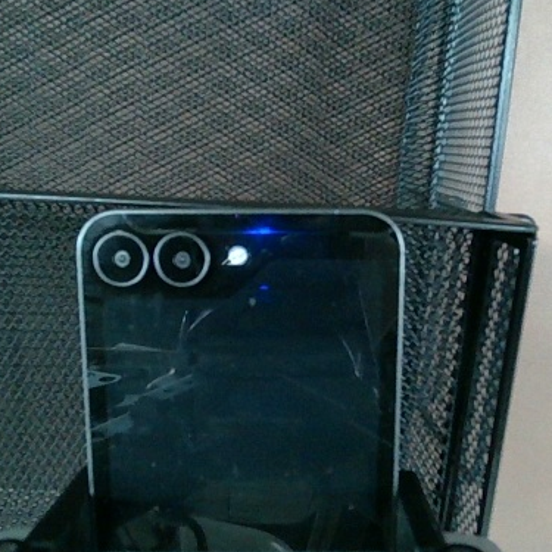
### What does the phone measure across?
0.076 m, roughly.

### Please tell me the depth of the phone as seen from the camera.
Close to 0.136 m.

